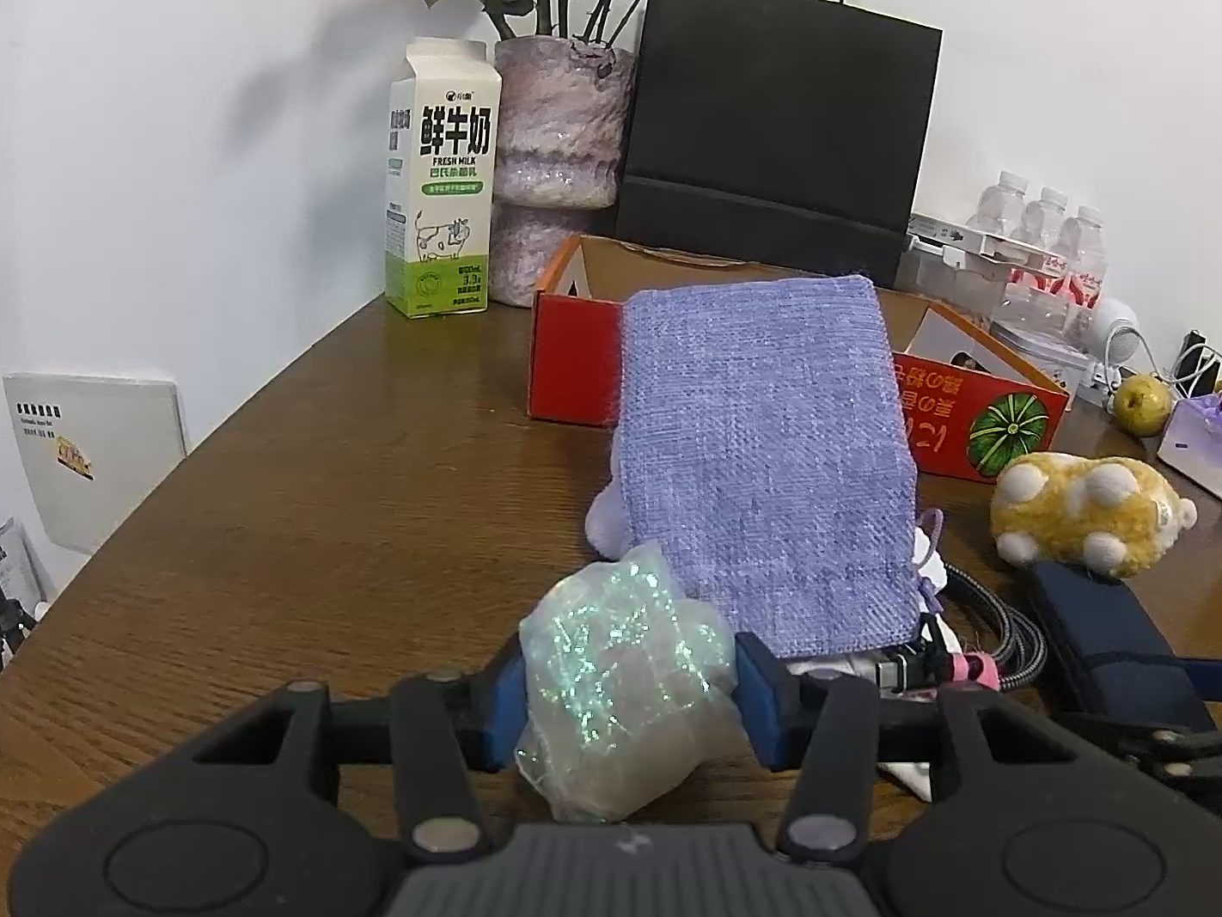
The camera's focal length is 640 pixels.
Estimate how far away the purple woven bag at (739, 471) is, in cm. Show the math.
Physical span: about 9.8 cm
Edge pixels: (612, 477), (914, 464)
Span in pixels = sqrt((914 - 612)^2 + (477 - 464)^2) = 302 px
Distance from the camera = focal length * physical span / span in pixels = 640 * 9.8 / 302 = 20.8 cm
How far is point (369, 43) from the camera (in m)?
0.49
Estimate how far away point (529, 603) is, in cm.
22.0
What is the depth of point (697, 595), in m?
0.19
